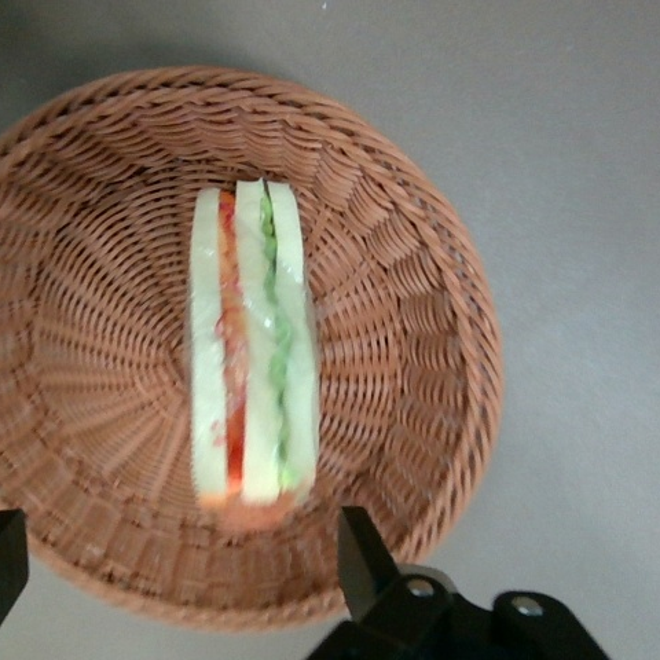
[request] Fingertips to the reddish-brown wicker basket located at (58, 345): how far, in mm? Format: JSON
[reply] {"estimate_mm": 185}
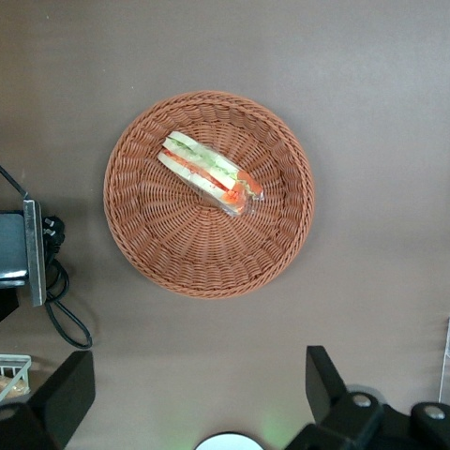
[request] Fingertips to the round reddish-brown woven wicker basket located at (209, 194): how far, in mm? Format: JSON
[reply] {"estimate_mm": 311}
